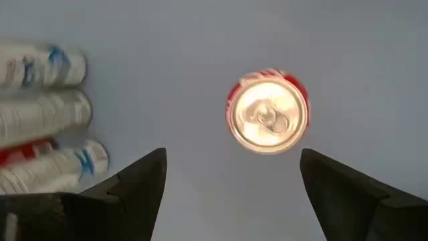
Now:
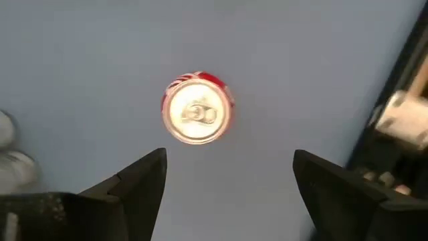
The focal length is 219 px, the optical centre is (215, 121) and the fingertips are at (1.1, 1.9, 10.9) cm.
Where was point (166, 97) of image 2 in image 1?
[239, 87]
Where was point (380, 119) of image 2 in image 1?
out of view
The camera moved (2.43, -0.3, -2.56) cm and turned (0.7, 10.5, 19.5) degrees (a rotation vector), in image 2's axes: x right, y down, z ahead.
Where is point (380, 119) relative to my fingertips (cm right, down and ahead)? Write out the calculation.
In image 1: out of view, so can't triangulate
Estimated depth: about 26.7 cm
Right of the camera: about 20.4 cm
Down from the camera: about -0.3 cm
From the fingertips = (right, down, depth) - fingertips = (20.4, -0.3, 26.7) - (1.1, 1.9, 10.9) = (19.3, -2.2, 15.8) cm
Between the fingers? no
